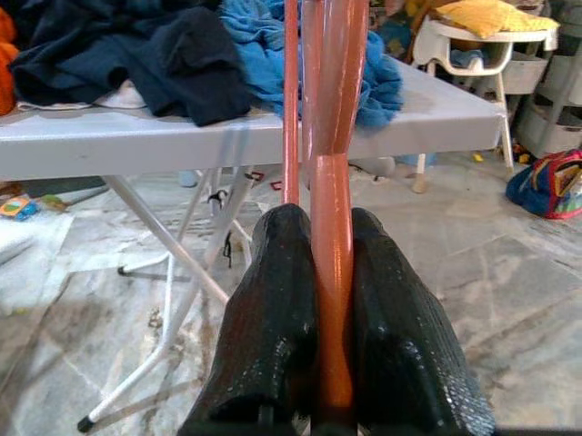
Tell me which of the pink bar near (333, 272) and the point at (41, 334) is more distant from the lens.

point at (41, 334)

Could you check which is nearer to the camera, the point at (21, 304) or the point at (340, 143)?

point at (340, 143)

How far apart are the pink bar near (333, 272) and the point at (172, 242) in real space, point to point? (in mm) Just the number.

641

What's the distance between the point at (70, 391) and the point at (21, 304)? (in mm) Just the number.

379

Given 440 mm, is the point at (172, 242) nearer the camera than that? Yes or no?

No.

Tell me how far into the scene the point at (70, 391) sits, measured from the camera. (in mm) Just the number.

898

